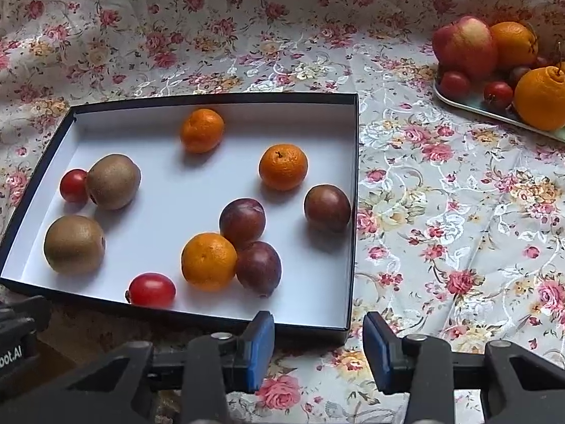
In the real scene, the apple located at [463, 45] and the mandarin located at [284, 164] are separated by 23.0 centimeters, point to point.
The physical width of the mandarin located at [284, 164] comes out to 4.0 centimeters.
By my estimate, the apple located at [463, 45] is 34.8 centimeters from the camera.
